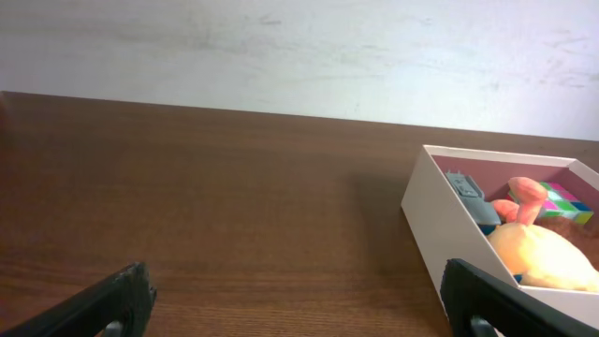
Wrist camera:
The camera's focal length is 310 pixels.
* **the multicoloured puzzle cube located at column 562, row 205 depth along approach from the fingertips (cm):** 22
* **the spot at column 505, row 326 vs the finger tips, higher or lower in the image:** lower
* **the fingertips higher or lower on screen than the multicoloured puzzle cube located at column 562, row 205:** lower
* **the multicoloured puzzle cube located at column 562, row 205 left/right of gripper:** right
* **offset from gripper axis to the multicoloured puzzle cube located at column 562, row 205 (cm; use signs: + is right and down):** (30, 11)
